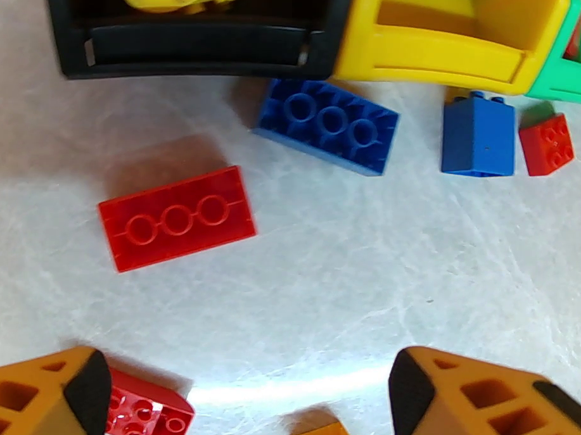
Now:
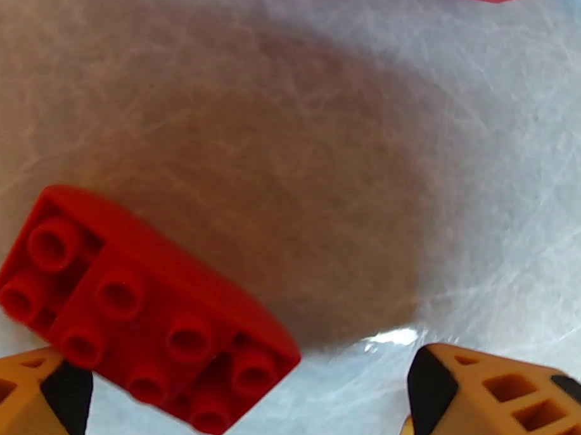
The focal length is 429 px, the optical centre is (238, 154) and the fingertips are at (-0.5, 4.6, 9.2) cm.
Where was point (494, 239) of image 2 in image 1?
[294, 339]
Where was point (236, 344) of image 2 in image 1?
[164, 411]
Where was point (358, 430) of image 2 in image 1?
out of view
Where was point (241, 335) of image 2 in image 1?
[165, 407]
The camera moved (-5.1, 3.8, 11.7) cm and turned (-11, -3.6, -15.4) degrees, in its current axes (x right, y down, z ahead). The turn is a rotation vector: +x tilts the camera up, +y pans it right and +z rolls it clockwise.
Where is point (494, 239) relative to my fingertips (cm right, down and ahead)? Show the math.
Match in image 1: (294, 339)
Lens distortion: too large to triangulate
Depth by eye ~ 10.1 cm
Right of the camera ~ 7.2 cm
Down from the camera ~ 2.4 cm
Offset = (right, down, depth) - fingertips = (7.2, 2.4, 10.1) - (-0.5, 4.6, 9.2) = (7.7, -2.2, 0.9) cm
Between the fingers? no
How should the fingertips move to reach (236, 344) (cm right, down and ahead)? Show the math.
Match in image 1: (164, 411)
Lens distortion: too large to triangulate
Depth by eye ~ 8.1 cm
Right of the camera ~ -0.1 cm
Down from the camera ~ 3.9 cm
Offset = (right, down, depth) - fingertips = (-0.1, 3.9, 8.1) - (-0.5, 4.6, 9.2) = (0.4, -0.7, -1.1) cm
Between the fingers? maybe
